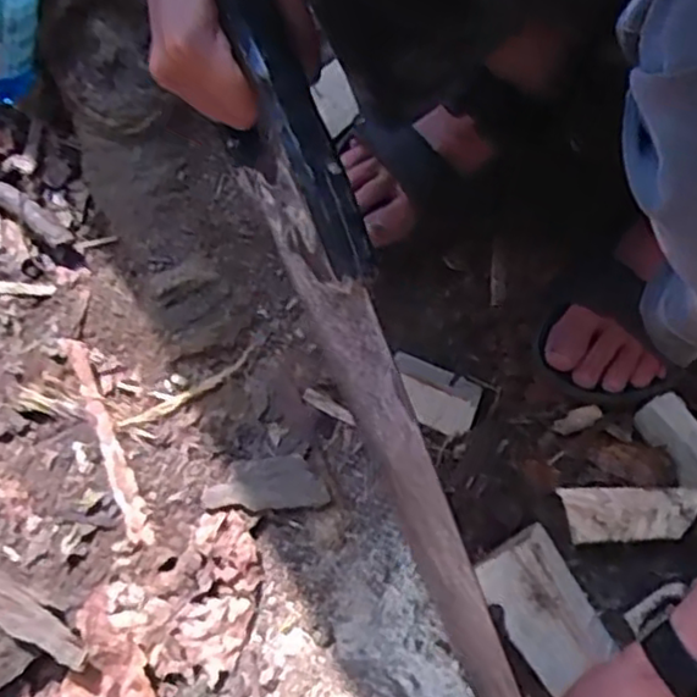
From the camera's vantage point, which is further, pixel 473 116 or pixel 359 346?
pixel 473 116

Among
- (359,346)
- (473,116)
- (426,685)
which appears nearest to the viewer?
(359,346)

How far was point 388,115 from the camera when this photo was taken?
0.518 meters

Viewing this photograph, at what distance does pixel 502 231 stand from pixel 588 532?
233 millimetres

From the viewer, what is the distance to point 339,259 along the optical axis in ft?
1.225

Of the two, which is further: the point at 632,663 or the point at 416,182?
the point at 416,182

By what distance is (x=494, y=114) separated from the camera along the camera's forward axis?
0.578 metres

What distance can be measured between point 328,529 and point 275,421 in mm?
84

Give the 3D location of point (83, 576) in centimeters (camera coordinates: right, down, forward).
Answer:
(-17.4, 14.9, 54.9)

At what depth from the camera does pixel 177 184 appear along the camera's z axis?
0.599m

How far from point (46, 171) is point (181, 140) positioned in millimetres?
112

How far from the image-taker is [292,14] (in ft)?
1.303

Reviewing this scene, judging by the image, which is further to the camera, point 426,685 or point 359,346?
point 426,685

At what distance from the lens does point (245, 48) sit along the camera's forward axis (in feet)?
1.243

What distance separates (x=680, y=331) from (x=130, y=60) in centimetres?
43.8

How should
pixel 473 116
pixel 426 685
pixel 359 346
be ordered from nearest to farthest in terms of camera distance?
pixel 359 346 → pixel 426 685 → pixel 473 116

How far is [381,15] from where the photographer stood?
1.383ft

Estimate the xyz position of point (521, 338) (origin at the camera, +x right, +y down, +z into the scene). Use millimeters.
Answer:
(130, -8, 599)

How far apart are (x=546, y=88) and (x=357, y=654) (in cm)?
41.0

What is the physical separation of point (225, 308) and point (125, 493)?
14.5 cm

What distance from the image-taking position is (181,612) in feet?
1.779

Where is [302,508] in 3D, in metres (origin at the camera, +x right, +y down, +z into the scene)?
(-0.031, 0.108, 0.560)

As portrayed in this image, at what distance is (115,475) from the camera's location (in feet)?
1.872
